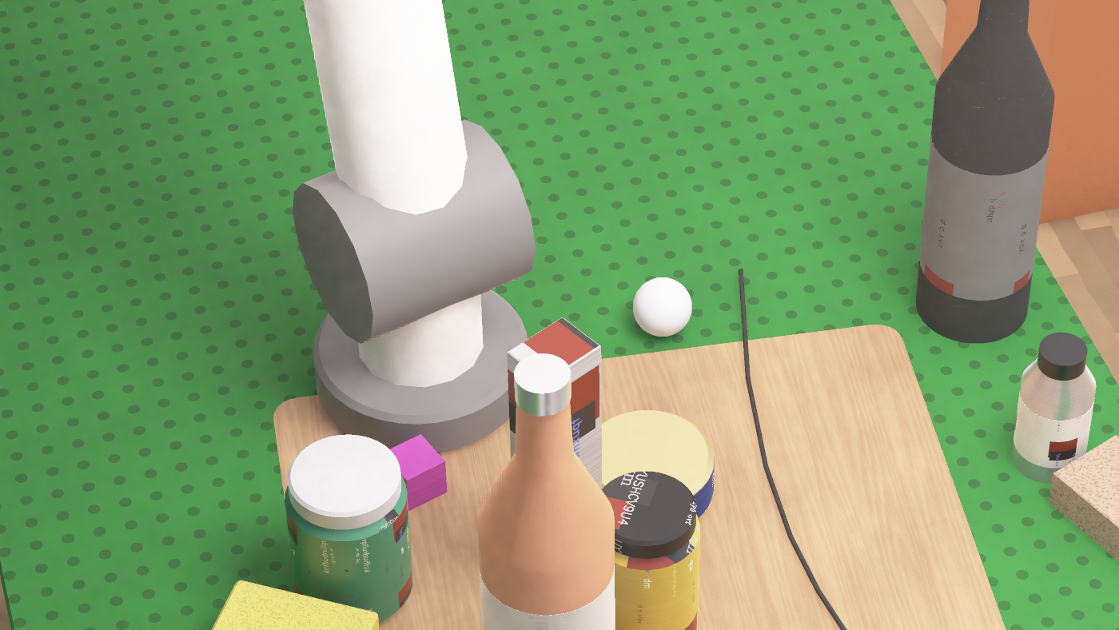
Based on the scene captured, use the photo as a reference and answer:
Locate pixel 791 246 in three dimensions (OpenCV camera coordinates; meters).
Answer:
(0.161, -0.048, 2.138)

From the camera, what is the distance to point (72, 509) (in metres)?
1.968

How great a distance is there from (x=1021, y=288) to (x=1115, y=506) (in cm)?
19.2

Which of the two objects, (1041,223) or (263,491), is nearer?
(263,491)

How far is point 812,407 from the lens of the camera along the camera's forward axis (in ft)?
6.642

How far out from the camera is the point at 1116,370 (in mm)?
3150

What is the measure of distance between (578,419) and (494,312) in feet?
0.776

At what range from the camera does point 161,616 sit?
74.87 inches

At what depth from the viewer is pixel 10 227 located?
2163 millimetres

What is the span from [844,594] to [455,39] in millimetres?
608

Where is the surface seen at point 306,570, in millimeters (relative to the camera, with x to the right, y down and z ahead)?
(-153, 155, 1863)

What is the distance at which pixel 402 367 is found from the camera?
1.983 m

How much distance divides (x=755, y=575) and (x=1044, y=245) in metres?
1.443

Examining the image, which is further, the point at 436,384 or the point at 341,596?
the point at 436,384

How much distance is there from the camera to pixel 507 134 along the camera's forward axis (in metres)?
2.228

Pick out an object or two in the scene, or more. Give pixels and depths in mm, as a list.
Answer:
- jar [655, 552]: 1781 mm
- bottle [1053, 408]: 1925 mm

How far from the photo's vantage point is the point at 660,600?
1807mm

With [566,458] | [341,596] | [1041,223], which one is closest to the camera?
[566,458]
